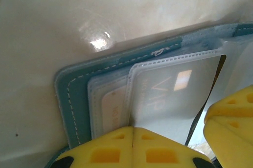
**Sideways adjustment for the open card holder seen at 70,94 (centimetres)? Tell me briefly.**
I'd say 2.2 centimeters left.

**Work out whether, in its camera frame, the gripper shifts up or down to point straight at the open card holder seen at 70,94. Tell me briefly.**
Up, in its own frame.

